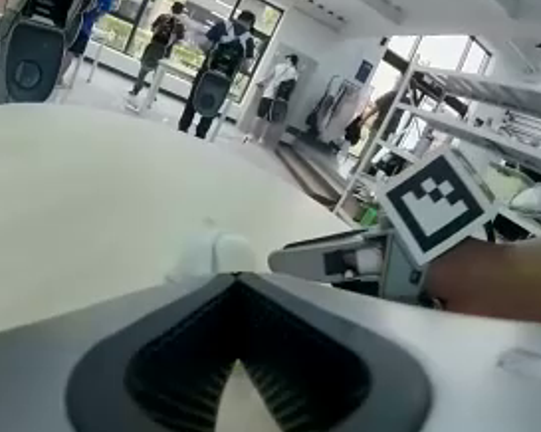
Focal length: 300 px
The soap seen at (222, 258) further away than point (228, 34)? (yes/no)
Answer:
no
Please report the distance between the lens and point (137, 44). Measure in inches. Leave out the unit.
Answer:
154.9
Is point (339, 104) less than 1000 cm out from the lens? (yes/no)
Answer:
yes
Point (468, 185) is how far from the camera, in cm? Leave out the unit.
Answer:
19.8
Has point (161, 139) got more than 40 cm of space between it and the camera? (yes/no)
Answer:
yes
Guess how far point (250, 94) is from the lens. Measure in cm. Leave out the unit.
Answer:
459.6
